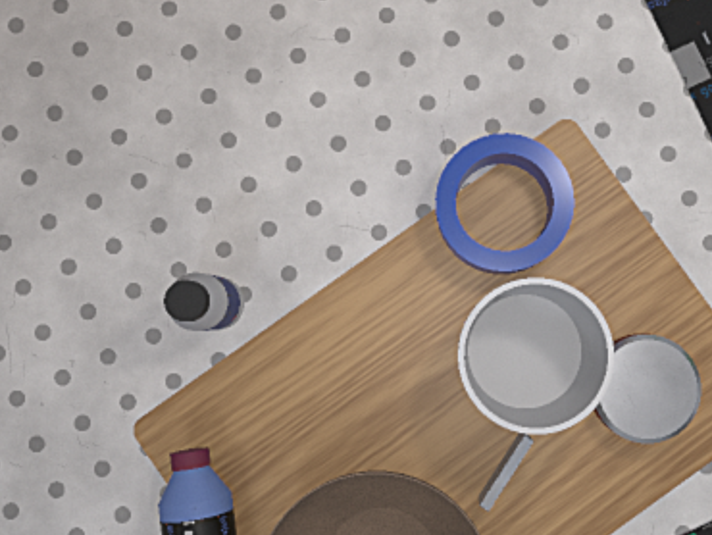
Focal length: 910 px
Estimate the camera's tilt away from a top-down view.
About 7 degrees.
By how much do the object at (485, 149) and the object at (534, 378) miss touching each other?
About 10 mm.
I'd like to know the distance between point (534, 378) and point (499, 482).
About 89 mm.
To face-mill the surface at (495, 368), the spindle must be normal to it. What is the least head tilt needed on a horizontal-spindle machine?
About 90 degrees.
